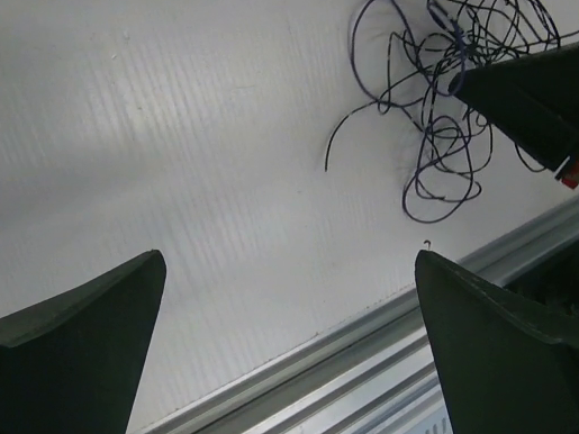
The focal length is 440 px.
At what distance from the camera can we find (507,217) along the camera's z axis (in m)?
0.378

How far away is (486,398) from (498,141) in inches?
11.99

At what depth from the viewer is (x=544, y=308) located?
0.092 m

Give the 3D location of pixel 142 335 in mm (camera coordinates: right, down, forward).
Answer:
(-44, 34, 125)

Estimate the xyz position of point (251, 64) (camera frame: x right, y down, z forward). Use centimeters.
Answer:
(-2.3, -8.5, 24.1)

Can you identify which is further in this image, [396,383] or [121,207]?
[396,383]

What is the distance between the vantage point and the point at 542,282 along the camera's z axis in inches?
16.27

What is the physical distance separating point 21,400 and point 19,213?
0.160m

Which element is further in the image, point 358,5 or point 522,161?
point 522,161

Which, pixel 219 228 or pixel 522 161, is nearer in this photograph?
pixel 219 228

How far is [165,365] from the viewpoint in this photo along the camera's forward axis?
257 mm

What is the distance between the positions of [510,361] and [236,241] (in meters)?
0.193

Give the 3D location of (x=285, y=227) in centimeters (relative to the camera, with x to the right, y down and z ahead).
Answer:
(-0.5, 0.7, 27.4)

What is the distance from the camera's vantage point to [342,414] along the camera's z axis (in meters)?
0.337

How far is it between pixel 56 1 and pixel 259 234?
157 mm

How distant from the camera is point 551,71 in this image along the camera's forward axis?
0.739 ft

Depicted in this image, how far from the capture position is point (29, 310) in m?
0.091

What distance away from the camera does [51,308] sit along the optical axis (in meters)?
0.091

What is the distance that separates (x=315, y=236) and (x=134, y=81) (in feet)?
0.470

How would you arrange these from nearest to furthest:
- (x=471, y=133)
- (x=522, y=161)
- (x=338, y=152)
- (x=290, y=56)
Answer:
1. (x=290, y=56)
2. (x=338, y=152)
3. (x=471, y=133)
4. (x=522, y=161)

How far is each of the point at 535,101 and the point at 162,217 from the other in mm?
214

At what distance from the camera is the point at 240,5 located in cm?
23.1

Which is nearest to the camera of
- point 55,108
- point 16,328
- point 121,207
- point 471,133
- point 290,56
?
point 16,328
